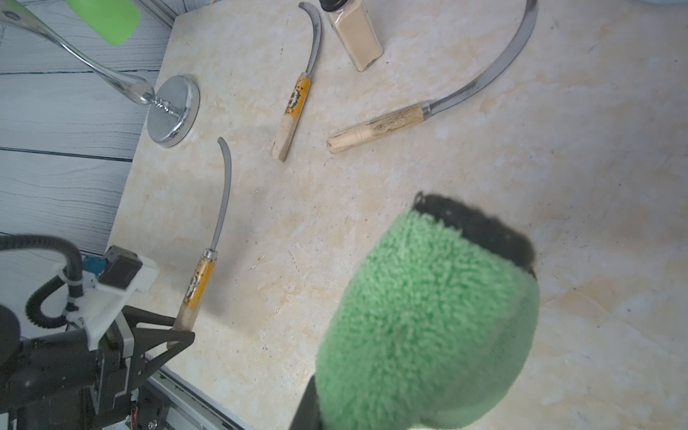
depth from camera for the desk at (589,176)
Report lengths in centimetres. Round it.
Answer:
25 centimetres
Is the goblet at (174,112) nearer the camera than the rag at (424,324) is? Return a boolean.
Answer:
false
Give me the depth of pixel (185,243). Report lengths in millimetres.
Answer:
496 millimetres
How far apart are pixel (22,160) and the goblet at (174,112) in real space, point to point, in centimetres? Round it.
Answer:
29 centimetres
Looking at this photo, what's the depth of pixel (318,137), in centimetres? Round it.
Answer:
40 centimetres
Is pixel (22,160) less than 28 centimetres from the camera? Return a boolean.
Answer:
false
